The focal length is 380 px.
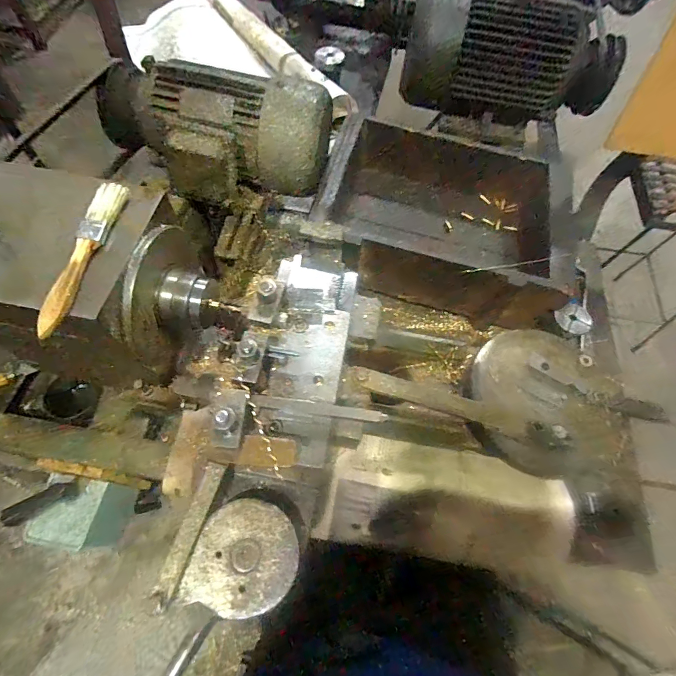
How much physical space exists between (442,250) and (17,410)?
750mm

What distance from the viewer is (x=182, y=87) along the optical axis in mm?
549

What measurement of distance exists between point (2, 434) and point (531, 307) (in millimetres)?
824

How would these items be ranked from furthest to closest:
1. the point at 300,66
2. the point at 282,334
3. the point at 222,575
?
the point at 300,66
the point at 282,334
the point at 222,575

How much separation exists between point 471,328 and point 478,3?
21.61 inches

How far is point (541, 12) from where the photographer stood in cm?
61.6

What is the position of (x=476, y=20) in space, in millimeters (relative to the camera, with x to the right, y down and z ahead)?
(236, -543, 647)

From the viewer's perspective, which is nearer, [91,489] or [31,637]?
[91,489]

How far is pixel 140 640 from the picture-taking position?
1160 millimetres

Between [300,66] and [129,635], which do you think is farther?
[129,635]

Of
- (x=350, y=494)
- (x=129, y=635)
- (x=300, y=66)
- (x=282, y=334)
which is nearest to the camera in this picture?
(x=282, y=334)

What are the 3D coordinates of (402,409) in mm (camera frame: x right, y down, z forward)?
(83, 91, 481)

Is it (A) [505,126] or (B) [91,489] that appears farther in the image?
(A) [505,126]

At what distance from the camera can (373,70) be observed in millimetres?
1062

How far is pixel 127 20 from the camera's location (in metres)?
1.062

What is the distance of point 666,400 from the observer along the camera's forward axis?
1588mm

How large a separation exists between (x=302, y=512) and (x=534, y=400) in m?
0.311

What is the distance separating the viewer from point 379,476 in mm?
518

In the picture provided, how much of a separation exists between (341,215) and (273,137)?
20.3cm

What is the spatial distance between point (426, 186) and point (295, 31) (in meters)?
0.711

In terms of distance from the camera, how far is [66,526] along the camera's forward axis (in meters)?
0.546

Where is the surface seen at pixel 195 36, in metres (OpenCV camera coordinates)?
(-0.331, -0.699, 0.879)

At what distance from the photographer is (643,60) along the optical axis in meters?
0.980
